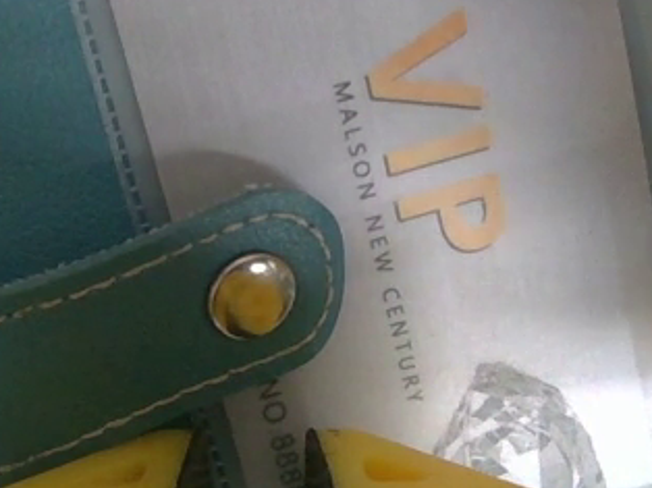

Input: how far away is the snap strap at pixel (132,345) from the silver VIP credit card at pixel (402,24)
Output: 4.5 cm.
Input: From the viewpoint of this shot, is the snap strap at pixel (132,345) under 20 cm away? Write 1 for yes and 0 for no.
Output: 1
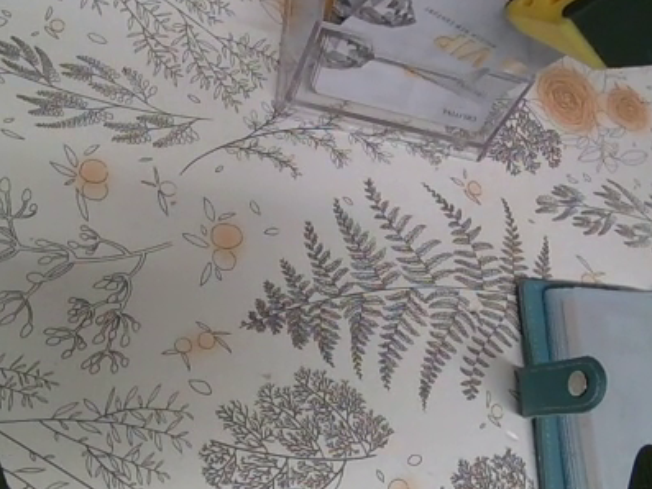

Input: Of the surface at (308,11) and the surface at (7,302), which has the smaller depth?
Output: The surface at (7,302).
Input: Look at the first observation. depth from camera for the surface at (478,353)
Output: 10.0 cm.
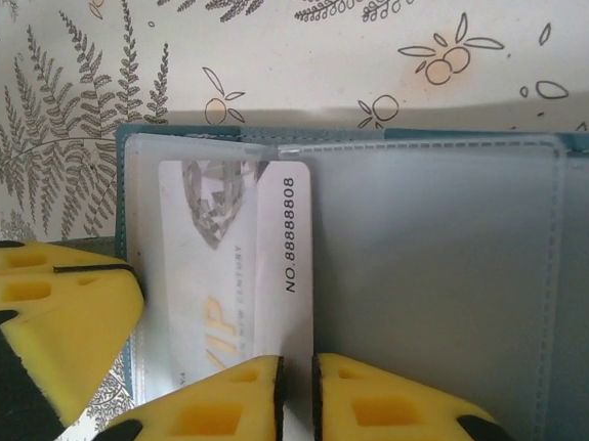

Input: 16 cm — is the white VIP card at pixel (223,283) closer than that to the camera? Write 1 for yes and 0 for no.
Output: 1
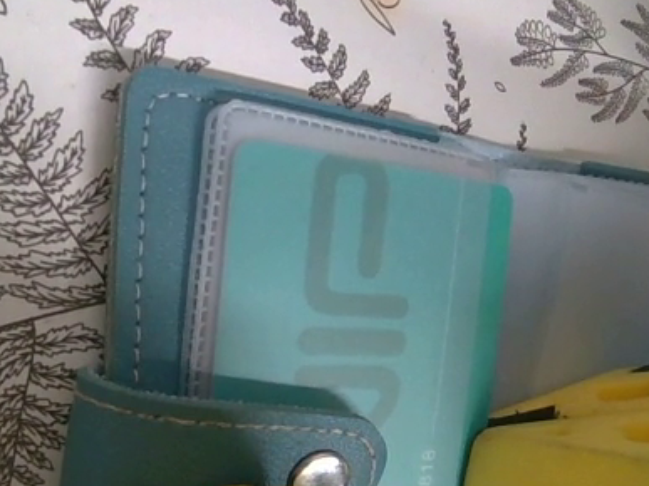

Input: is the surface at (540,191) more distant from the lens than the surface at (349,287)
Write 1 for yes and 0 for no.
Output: 1
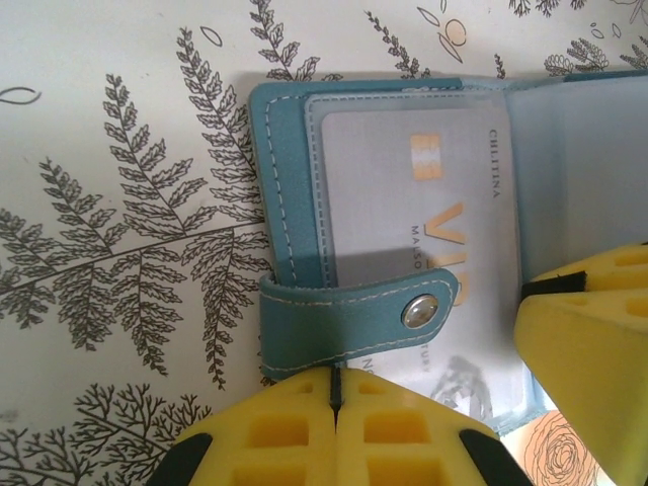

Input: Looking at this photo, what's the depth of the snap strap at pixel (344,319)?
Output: 8.5 cm.
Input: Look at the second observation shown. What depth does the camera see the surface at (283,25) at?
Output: 30.3 cm.
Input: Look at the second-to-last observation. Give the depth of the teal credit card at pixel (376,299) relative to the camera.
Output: 10.5 cm.
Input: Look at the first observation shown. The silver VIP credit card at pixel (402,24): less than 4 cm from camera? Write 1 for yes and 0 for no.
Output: 0
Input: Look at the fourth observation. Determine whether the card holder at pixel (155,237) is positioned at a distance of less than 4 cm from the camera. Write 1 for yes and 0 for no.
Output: 0
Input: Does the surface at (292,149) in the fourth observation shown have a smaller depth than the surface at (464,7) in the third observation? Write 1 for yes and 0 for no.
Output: 0
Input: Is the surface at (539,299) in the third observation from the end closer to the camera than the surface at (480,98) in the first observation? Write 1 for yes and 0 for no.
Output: 1
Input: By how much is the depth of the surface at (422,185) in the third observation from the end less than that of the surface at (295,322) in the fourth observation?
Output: 2.5 cm.
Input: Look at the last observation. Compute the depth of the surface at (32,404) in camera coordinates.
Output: 7.5 cm.
